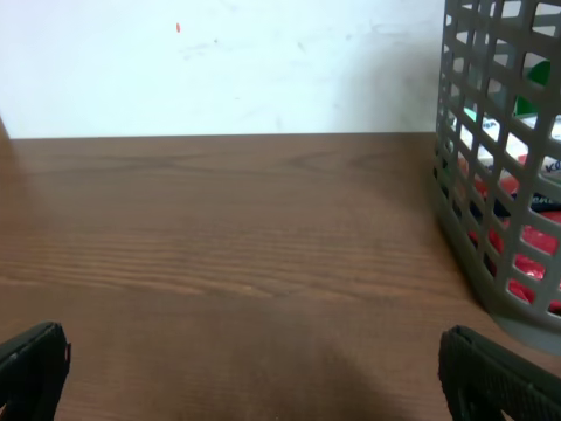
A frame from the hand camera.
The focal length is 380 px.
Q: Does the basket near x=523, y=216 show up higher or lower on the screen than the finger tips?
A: Higher.
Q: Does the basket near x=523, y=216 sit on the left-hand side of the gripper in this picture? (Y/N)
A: N.
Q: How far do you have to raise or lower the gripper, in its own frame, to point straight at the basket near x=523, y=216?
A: Down 0.031 m.
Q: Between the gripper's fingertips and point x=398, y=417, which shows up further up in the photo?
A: The gripper's fingertips.
